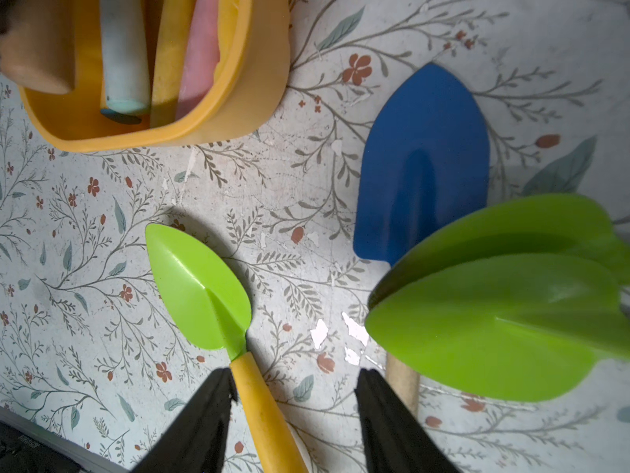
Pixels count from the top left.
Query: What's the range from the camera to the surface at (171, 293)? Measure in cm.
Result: 20.1 cm.
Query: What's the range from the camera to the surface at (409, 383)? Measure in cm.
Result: 13.9 cm.
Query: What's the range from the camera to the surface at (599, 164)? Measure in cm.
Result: 12.6 cm.
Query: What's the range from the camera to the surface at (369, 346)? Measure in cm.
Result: 16.7 cm.
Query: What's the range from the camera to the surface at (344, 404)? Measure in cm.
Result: 17.7 cm.
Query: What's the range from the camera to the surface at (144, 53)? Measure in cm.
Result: 16.4 cm.
